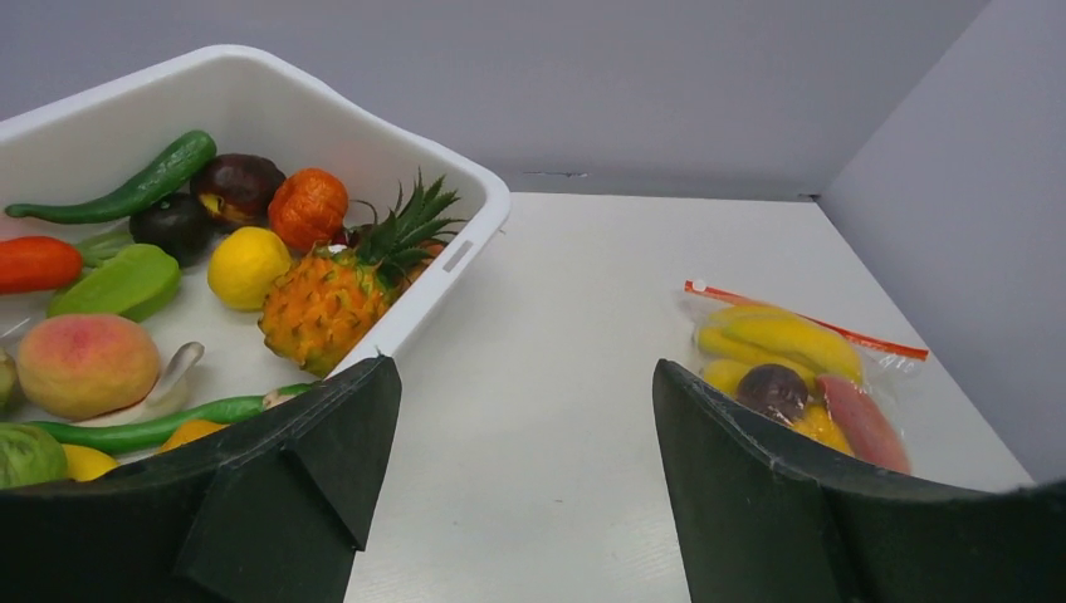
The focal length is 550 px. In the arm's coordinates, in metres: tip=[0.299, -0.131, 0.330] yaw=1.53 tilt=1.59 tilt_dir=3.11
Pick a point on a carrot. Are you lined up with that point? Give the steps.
Carrot: pixel (38, 264)
Spot straight below the gripper: below the image
Gap right in the image ≈ -0.311 m
Gap up in the image ≈ 0.190 m
Image right, in the arm's axes = (cos(yaw), sin(yaw)) = (cos(1.53), sin(1.53)) = (0.041, 0.999)
Image up, in the arm's axes = (-sin(yaw), cos(yaw)) = (-0.999, 0.041)
Move = gap right · image right + gap up · image up = -0.311 · (0.041, 0.999) + 0.190 · (-0.999, 0.041) = (-0.203, -0.303) m
Target = tip + move = (0.299, -0.131) + (-0.203, -0.303) = (0.096, -0.434) m
Distance to move = √((-0.203)² + (-0.303)²) = 0.365 m
Lined up (within 0.02 m)? 0.365 ≥ 0.02, so no
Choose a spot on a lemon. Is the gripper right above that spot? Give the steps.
Lemon: pixel (248, 266)
Spot straight below the gripper: below the image
Gap right in the image ≈ -0.181 m
Gap up in the image ≈ 0.230 m
Image right, in the arm's axes = (cos(yaw), sin(yaw)) = (cos(1.53), sin(1.53)) = (0.041, 0.999)
Image up, in the arm's axes = (-sin(yaw), cos(yaw)) = (-0.999, 0.041)
Move = gap right · image right + gap up · image up = -0.181 · (0.041, 0.999) + 0.230 · (-0.999, 0.041) = (-0.237, -0.171) m
Target = tip + move = (0.299, -0.131) + (-0.237, -0.171) = (0.062, -0.302) m
Distance to move = √((-0.237)² + (-0.171)²) = 0.292 m
Lined up (within 0.02 m)? 0.292 ≥ 0.02, so no
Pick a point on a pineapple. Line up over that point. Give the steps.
Pineapple: pixel (333, 295)
Spot straight below the gripper: below the image
Gap right in the image ≈ -0.099 m
Gap up in the image ≈ 0.183 m
Image right, in the arm's axes = (cos(yaw), sin(yaw)) = (cos(1.53), sin(1.53)) = (0.041, 0.999)
Image up, in the arm's axes = (-sin(yaw), cos(yaw)) = (-0.999, 0.041)
Move = gap right · image right + gap up · image up = -0.099 · (0.041, 0.999) + 0.183 · (-0.999, 0.041) = (-0.187, -0.091) m
Target = tip + move = (0.299, -0.131) + (-0.187, -0.091) = (0.112, -0.222) m
Distance to move = √((-0.187)² + (-0.091)²) = 0.208 m
Lined up before the move (within 0.02 m)? 0.208 ≥ 0.02, so no
